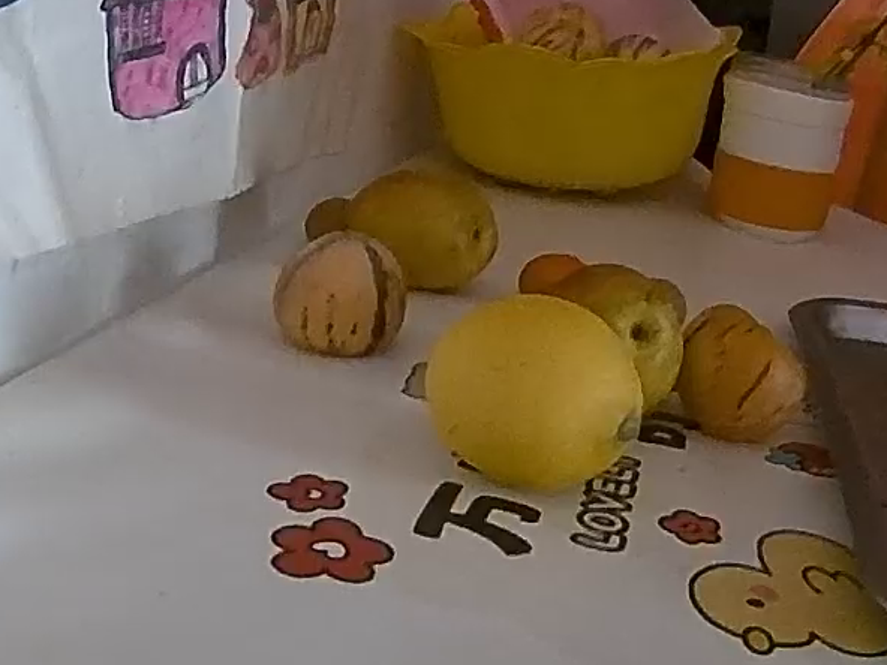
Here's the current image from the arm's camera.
- At a constant speed, which of the orange-white cup or the yellow-green fruit seen at (535,391) would the camera reach sooner if heading straight for it?
- The yellow-green fruit
- If the big yellow fruit seen at (435,222) and the orange-white cup traded places, would the orange-white cup then be on the right or left of the big yellow fruit seen at (435,222) in the photo?
- Left
- Tapping the big yellow fruit seen at (435,222) on its right side as the camera sees it: will that move the big yellow fruit seen at (435,222) away from the orange-white cup?
- Yes
- If pixels are streamed from the bottom row upward, does the orange-white cup arrive before the yellow-green fruit seen at (535,391)?
- No
